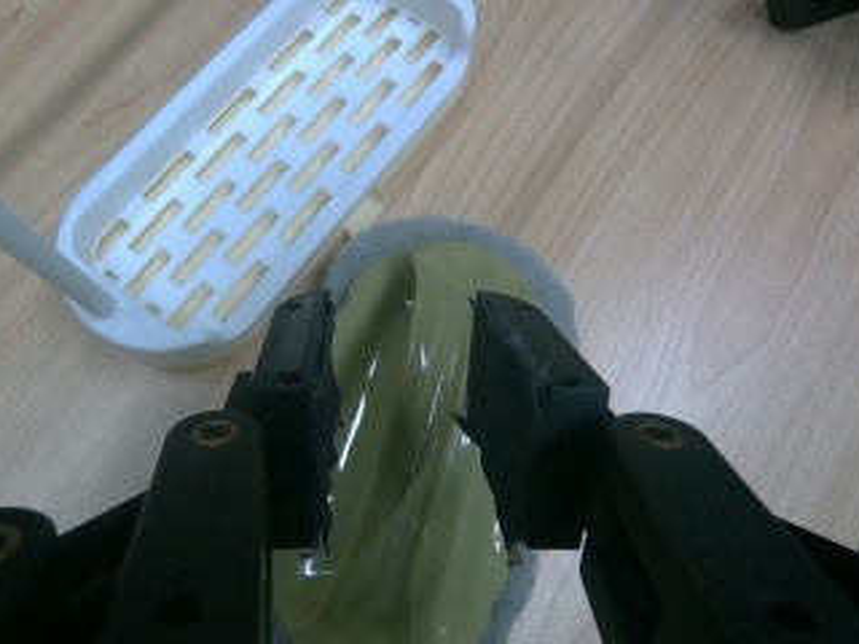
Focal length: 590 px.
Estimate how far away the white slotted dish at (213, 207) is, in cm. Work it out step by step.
Actual span ~ 6.7 cm
Edges: (191, 83), (345, 225)
Span in the image = sqrt((345 - 191)**2 + (225 - 83)**2) = 209 px
Depth = focal length * actual span / span in the image = 590 * 6.7 / 209 = 18.9 cm
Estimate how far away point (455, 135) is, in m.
0.211
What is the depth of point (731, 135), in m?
0.210
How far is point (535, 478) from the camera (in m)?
0.078
